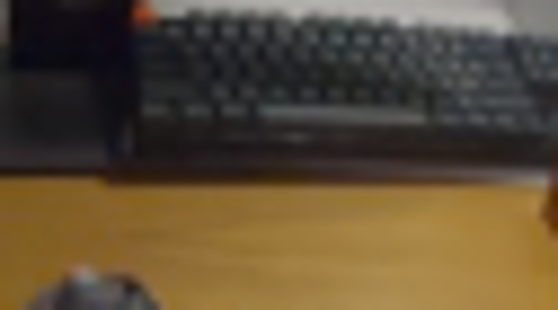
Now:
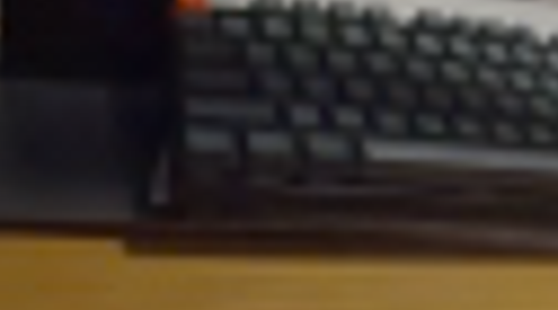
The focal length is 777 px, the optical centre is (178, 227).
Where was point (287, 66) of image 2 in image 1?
[210, 57]
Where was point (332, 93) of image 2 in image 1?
[239, 74]
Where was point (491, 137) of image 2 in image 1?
[351, 99]
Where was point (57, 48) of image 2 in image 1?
[50, 50]
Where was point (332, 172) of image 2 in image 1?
[239, 128]
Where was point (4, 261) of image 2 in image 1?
[25, 194]
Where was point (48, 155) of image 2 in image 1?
[49, 125]
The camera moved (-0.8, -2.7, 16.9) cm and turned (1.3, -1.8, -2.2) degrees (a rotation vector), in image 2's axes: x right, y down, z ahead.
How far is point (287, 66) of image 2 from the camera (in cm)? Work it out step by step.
Same point in image 1: (210, 57)
Lens distortion: small
Corrected for the turn = (210, 57) rotated by (-1.3, 1.8, 2.2) degrees = (240, 77)
Shift in x = 240 − 287 = -47 px
Pixels from centre = 240 − 178 = 62 px
Depth = (focal length × move right − pixels from centre × move ahead) / shift = (777 × (-0.8) − 62 × 16.9) / (-47) = (-621.6 − 1047.8) / (-47) = -1669.4 / (-47) = 35.5 cm
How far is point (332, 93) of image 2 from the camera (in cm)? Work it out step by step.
Same point in image 1: (239, 74)
Lens distortion: small
Corrected for the turn = (239, 74) rotated by (-1.3, 1.8, 2.2) degrees = (269, 95)
Shift in x = 269 − 332 = -63 px
Pixels from centre = 269 − 178 = 91 px
Depth = (focal length × move right − pixels from centre × move ahead) / shift = (777 × (-0.8) − 91 × 16.9) / (-63) = (-621.6 − 1537.9) / (-63) = -2159.5 / (-63) = 34.3 cm
